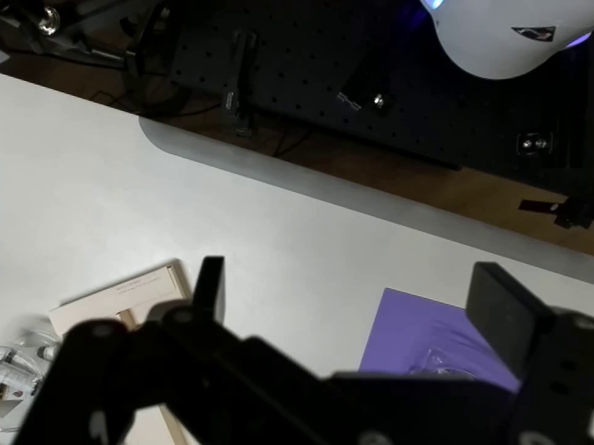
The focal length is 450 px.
### What's the camera depth reading for the spot at 336,334 (centimeters)? Number only.
63.0

### Depth reading at the spot at 572,288 (centimeters)? Number only.
62.2

### For this image, is the camera closer to the spot at 438,42 or not, when compared with the spot at 453,350?
Yes.

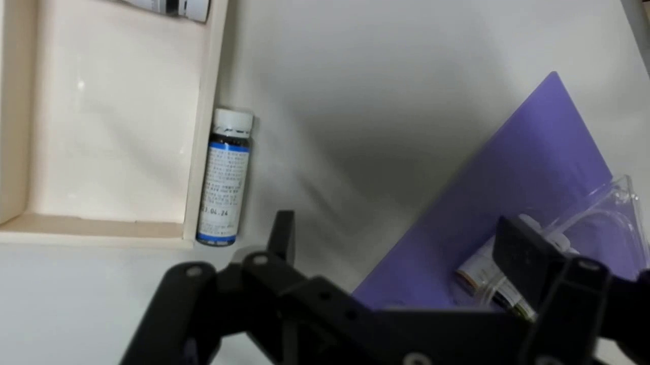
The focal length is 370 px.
### What's the camera depth reading for the spot at 597,339 (centimeters)? Number only.
7.9

### Depth reading at the spot at 236,234 (centimeters)? Number only.
24.6

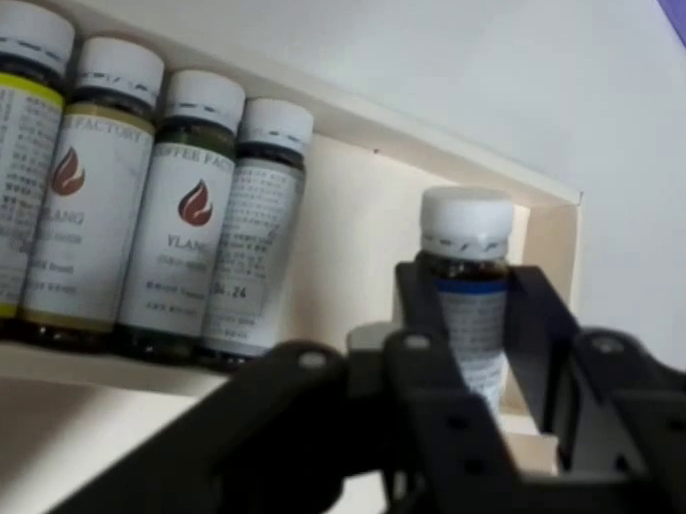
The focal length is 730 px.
### What's the camera depth reading for the spot at 278,33 (centimeters)? Number only.
24.2

### Depth reading at the spot at 103,394 (centimeters)? Number only.
20.5

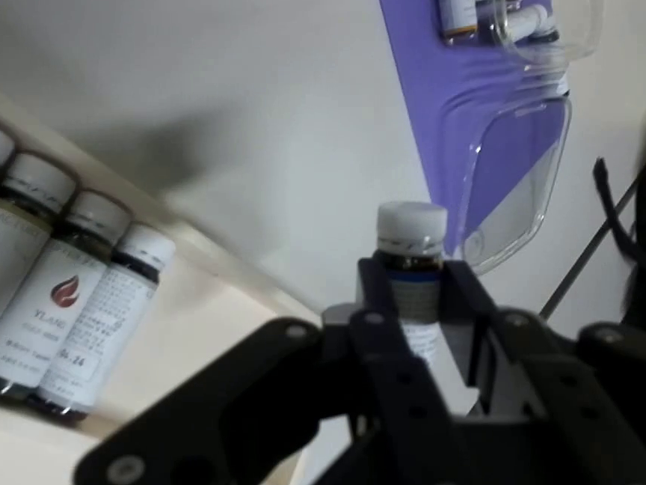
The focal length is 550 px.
### What's the camera depth reading for the spot at 318,35 (centimeters)? Number only.
31.2

### Depth reading at the spot at 223,165 (centimeters)? Number only.
27.5

